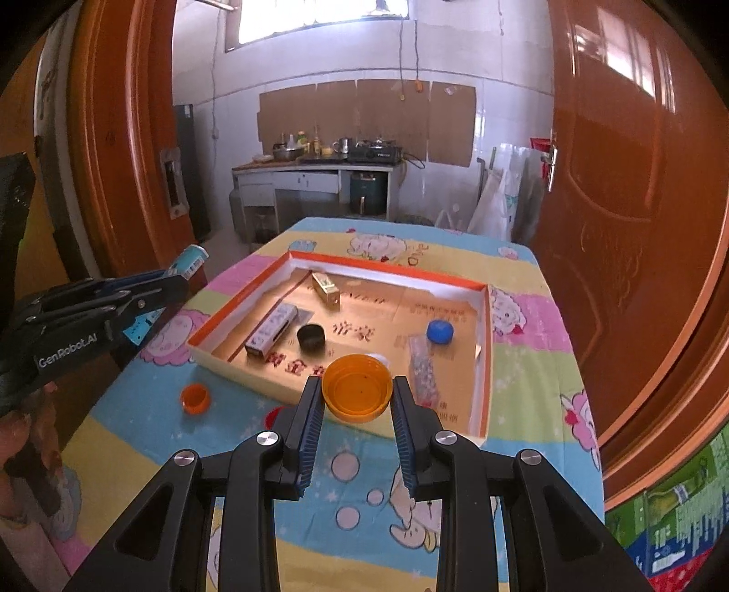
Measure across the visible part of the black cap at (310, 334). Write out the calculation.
Actual size ≈ 3.1 cm
Endpoints: (310, 324), (312, 352)
Size in pixels = √((312 − 310)² + (352 − 324)²) = 28 px
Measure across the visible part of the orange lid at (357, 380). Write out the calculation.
Actual size ≈ 3.0 cm
Endpoints: (357, 354), (357, 423)
Size in pixels = 423 − 354 = 69 px
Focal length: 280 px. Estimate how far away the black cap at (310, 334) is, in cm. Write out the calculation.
Distance from the camera = focal length × actual size / size in pixels = 280 × 3.1 / 28 = 31.0 cm
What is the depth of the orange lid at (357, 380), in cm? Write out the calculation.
Distance from the camera = focal length × actual size / size in pixels = 280 × 3.0 / 69 = 12.2 cm
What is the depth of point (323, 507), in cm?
16.7
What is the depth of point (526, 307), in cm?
36.1
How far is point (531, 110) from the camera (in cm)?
136.6
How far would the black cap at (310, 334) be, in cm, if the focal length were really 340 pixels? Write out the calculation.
Distance from the camera = focal length × actual size / size in pixels = 340 × 3.1 / 28 = 37.6 cm
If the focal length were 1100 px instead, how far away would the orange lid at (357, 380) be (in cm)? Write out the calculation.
Distance from the camera = focal length × actual size / size in pixels = 1100 × 3.0 / 69 = 47.8 cm
